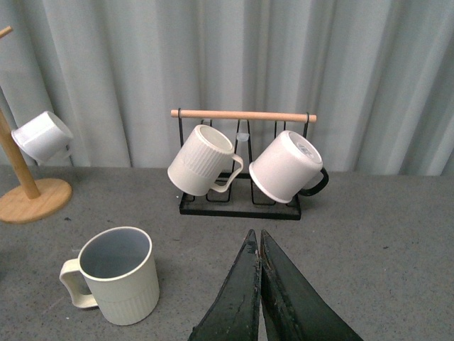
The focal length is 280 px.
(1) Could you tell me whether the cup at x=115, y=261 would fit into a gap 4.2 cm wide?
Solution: Nope.
